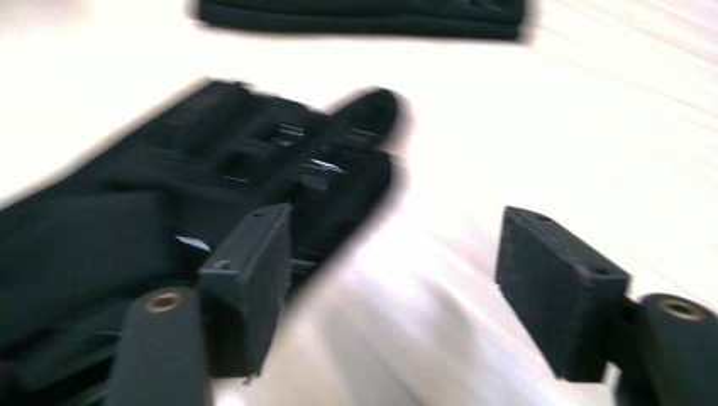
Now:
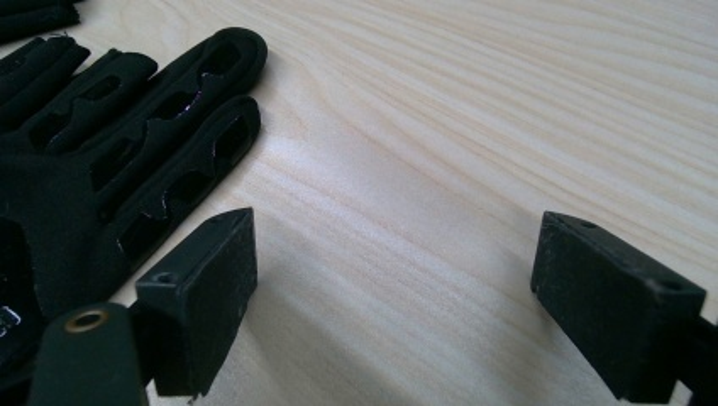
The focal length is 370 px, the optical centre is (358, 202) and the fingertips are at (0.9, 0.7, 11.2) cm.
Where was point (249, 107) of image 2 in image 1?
[384, 160]
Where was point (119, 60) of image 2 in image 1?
[283, 107]
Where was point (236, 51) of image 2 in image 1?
[380, 109]
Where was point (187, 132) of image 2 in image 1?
[338, 178]
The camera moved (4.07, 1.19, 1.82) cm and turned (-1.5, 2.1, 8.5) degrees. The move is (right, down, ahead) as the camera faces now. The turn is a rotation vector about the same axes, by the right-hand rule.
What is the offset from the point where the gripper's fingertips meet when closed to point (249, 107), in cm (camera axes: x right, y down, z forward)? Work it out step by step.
Match in image 1: (384, 160)
Lens distortion: small
Without the rotation = (384, 160) rotated by (1.5, -2.1, -8.5) degrees = (363, 148)
Parallax in x = 363 - 249 = 114 px
Pixels from centre = 363 - 358 = 5 px
Depth = (focal length · move right - pixels from centre · move ahead) / parallax = (370 · 4.07 - 5 · 1.82) / 114 = (1505.9 - 9.1) / 114 = 1496.8 / 114 = 13.1 cm
Right of the camera = (x - centre x) · depth / focal length = (249 - 358) · 13.1 / 370 = -3.9 cm
Down from the camera = (y - centre y) · depth / focal length = (107 - 202) · 13.1 / 370 = -3.4 cm
Offset = (right, down, depth) - fingertips = (-3.9, -3.4, 13.1) - (0.9, 0.7, 11.2) = (-4.8, -4.1, 1.9) cm
Is that point where the fingertips would close? no
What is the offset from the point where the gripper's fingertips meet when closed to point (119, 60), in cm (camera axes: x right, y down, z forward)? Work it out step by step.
Match in image 1: (283, 107)
Lens distortion: small
Without the rotation = (283, 107) rotated by (1.5, -2.1, -8.5) degrees = (254, 109)
Parallax in x = 254 - 119 = 135 px
Pixels from centre = 254 - 358 = -104 px
Depth = (focal length · move right - pixels from centre · move ahead) / parallax = (370 · 4.07 - (-104) · 1.82) / 135 = (1505.9 - (-189.28)) / 135 = 1695.18 / 135 = 12.6 cm
Right of the camera = (x - centre x) · depth / focal length = (119 - 358) · 12.6 / 370 = -8.1 cm
Down from the camera = (y - centre y) · depth / focal length = (60 - 202) · 12.6 / 370 = -4.8 cm
Offset = (right, down, depth) - fingertips = (-8.1, -4.8, 12.6) - (0.9, 0.7, 11.2) = (-9.0, -5.5, 1.4) cm
Is that point where the fingertips would close? no
